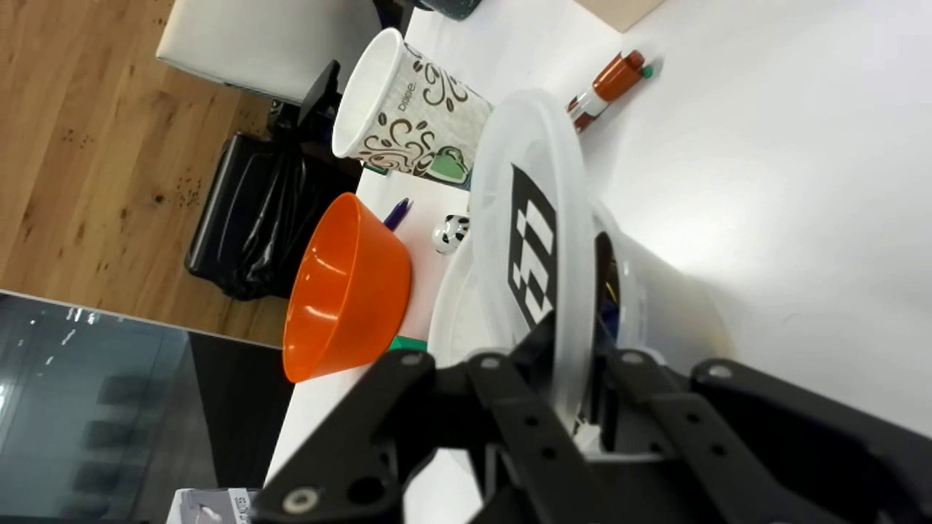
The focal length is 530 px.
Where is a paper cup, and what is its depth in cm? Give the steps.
Location: (412, 115)
Opposite edges: (394, 169), (430, 62)
Span in the image = √((430 − 394)² + (169 − 62)²) = 113 px
Actual span ≈ 7.6 cm
Distance from the camera = focal length × actual span ÷ span in the image = 530 × 7.6 ÷ 113 = 35.6 cm
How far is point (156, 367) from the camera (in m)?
4.702
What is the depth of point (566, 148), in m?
0.145
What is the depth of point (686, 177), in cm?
24.8
